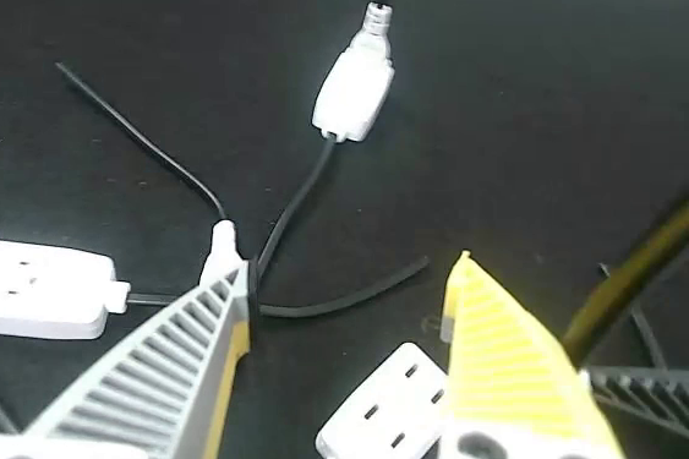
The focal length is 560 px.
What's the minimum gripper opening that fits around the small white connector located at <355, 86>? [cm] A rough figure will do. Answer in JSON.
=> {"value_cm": 3}
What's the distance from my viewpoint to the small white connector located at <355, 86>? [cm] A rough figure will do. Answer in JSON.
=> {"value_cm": 28}
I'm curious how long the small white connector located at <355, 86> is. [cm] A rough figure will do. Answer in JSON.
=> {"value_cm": 6}
